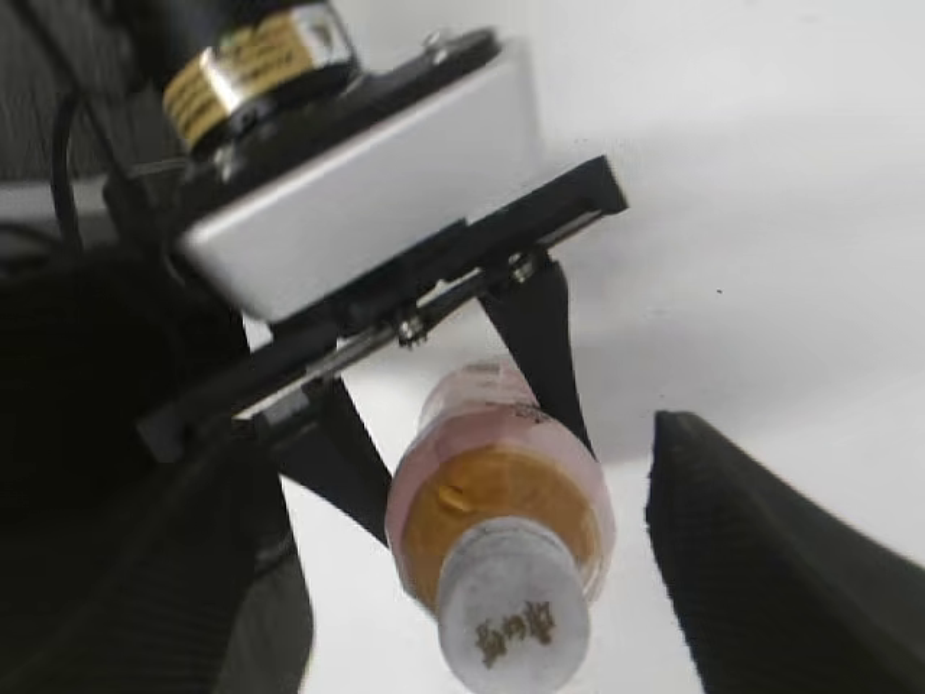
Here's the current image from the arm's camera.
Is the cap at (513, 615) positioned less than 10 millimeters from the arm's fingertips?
No.
